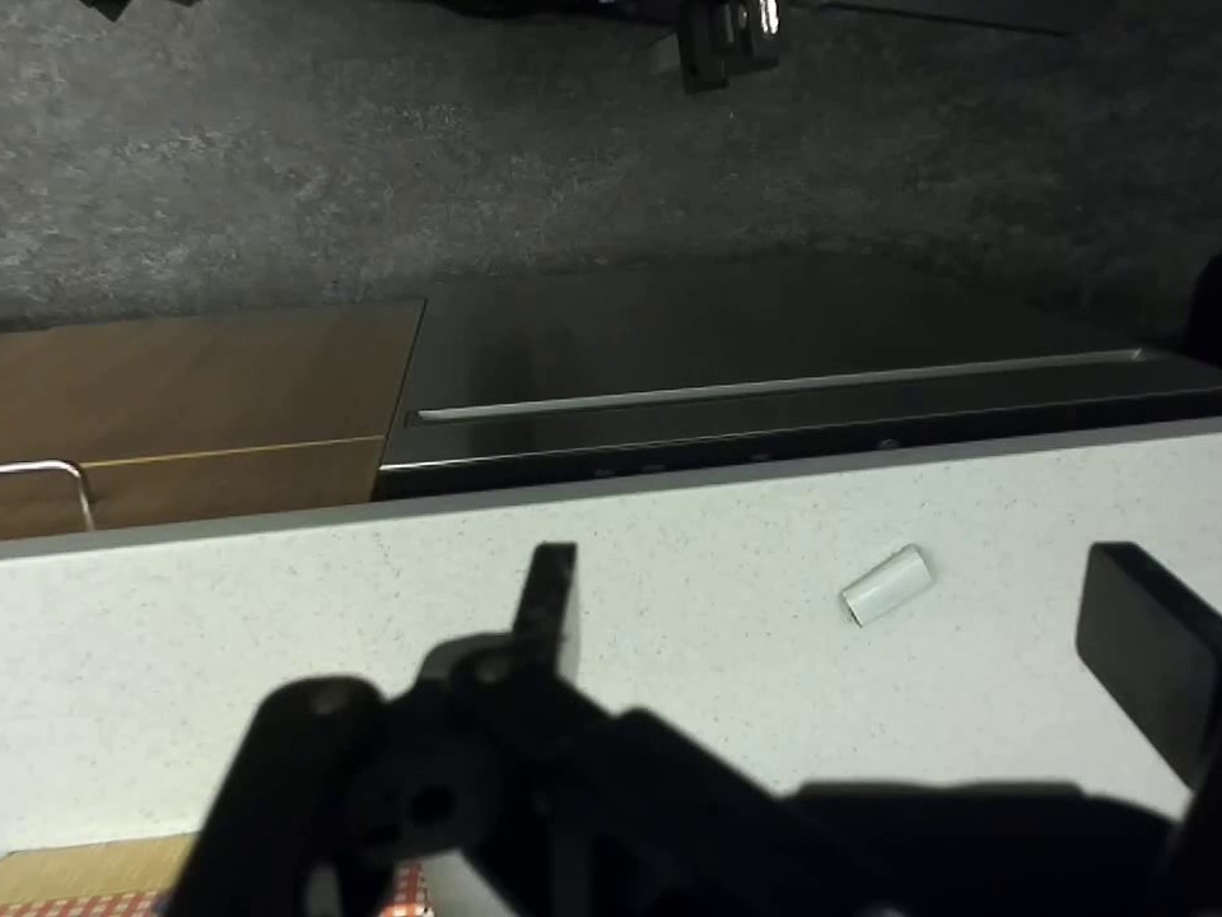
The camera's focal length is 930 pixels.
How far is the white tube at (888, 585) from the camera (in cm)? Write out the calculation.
Actual span ≈ 5.2 cm
Endpoints: (851, 610), (925, 562)
Span in the image = √((925 - 851)² + (610 - 562)²) = 88 px
Distance = focal length × actual span / span in the image = 930 × 5.2 / 88 = 55.0 cm
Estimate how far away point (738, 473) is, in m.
0.540
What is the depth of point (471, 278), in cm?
128.8
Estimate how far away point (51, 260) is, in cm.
120.7
